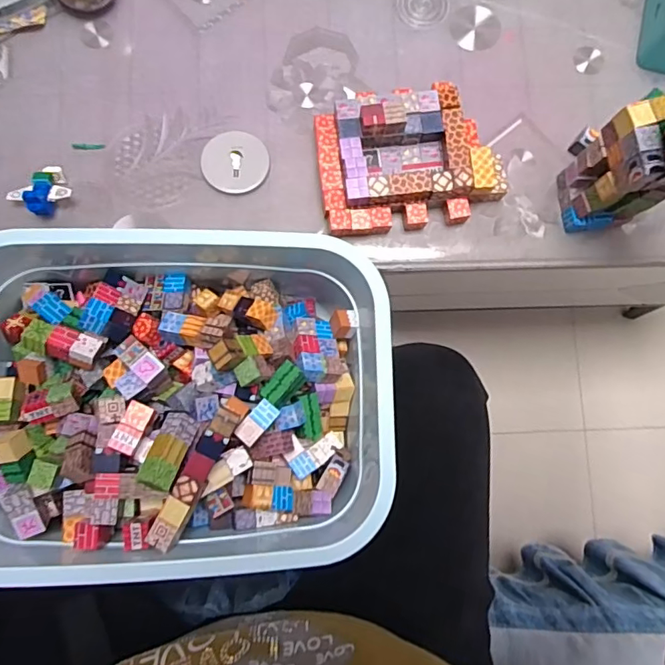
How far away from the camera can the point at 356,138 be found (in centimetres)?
47.7

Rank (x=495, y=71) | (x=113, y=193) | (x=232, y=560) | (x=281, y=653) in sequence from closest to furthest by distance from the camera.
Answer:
(x=281, y=653) < (x=232, y=560) < (x=113, y=193) < (x=495, y=71)

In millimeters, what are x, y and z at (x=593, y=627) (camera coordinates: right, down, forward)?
(284, 320, 565)

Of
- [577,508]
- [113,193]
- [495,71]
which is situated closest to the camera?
[113,193]

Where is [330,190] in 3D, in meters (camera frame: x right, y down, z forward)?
(-0.002, -0.137, 0.486)

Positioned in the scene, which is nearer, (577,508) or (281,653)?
(281,653)

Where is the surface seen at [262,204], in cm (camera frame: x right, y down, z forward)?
(-6.9, -12.7, 49.9)

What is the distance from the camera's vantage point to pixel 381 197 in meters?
0.48

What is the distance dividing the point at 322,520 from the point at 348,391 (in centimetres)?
12.5

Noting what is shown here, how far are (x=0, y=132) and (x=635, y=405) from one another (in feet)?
3.33

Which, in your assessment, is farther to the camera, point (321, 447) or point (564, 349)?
point (564, 349)

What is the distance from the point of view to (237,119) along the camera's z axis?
512 mm

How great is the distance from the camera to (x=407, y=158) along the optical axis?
49.8 cm

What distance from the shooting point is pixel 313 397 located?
48.8 cm

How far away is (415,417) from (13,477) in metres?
0.36

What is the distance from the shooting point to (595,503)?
90.6cm

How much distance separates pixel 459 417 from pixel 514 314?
557mm

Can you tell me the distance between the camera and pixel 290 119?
517mm

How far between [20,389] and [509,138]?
541 mm

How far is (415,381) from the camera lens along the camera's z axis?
457 millimetres

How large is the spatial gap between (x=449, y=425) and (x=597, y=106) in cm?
37.4

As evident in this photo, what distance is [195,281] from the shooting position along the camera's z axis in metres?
0.53
